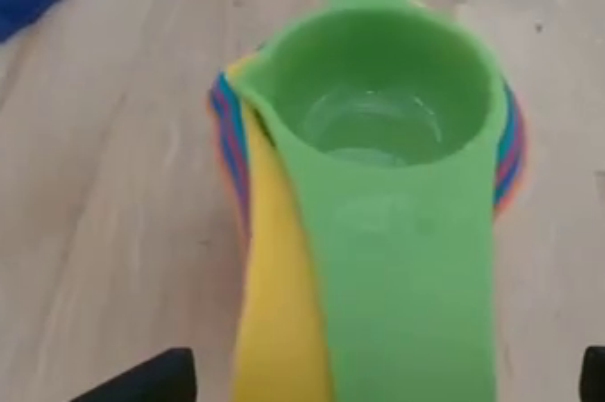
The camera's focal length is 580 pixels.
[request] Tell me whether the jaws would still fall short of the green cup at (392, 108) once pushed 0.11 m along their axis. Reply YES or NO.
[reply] NO
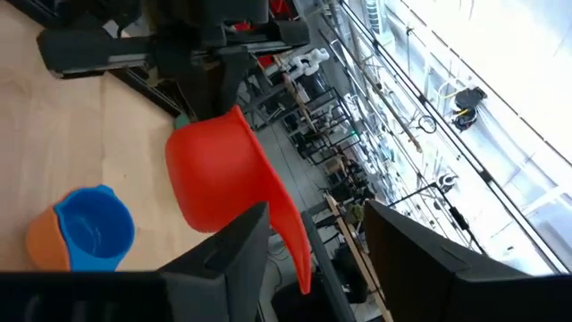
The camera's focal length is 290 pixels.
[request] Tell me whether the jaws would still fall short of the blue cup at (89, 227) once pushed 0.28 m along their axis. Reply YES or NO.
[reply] NO
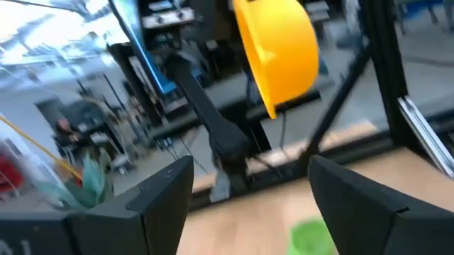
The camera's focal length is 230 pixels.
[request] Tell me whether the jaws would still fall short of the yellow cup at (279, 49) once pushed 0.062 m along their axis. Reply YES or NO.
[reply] NO
